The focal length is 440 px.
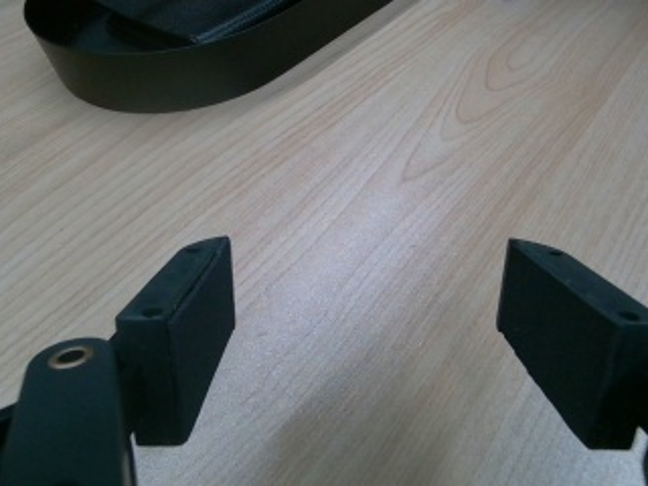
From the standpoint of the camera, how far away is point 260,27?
0.201 metres

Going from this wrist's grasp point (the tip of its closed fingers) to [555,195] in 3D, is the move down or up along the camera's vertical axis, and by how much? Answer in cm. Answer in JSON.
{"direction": "up", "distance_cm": 2.5}

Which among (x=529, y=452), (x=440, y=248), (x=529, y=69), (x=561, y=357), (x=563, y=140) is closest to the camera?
(x=561, y=357)

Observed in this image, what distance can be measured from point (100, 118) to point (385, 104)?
0.460 feet

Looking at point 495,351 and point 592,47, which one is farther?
point 592,47

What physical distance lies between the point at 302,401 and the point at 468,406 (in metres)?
0.047

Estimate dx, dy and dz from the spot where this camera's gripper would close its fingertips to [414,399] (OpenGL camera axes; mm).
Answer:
(15, -38, -12)

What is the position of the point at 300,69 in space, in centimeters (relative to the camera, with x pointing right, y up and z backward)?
(-1.2, 9.1, -23.0)

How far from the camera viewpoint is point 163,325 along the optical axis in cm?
6.6

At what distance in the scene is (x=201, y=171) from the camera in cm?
18.8

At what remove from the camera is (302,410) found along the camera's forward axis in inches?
4.91

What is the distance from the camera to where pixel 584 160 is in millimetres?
177

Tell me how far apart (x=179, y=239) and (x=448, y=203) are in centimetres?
10.3

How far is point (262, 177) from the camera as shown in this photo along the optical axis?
0.599ft

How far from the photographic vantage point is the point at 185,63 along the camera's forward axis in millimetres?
196

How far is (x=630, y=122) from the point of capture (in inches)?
7.50

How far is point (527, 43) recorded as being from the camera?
233mm

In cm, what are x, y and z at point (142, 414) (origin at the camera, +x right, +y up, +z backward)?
(-2.9, -2.8, -7.0)

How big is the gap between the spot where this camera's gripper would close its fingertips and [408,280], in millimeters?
41

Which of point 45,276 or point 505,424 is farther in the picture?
point 45,276

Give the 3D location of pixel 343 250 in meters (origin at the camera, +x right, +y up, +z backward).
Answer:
(0.007, -0.003, -0.158)

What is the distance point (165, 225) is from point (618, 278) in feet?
0.532

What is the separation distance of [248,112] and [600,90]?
0.168 m

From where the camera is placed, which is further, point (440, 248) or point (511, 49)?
point (511, 49)

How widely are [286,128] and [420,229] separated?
8.1cm

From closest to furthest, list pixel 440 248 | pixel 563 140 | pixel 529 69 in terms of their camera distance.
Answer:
pixel 440 248 < pixel 563 140 < pixel 529 69

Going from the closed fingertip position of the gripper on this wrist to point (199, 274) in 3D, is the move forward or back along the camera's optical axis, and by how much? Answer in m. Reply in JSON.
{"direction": "back", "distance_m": 0.031}
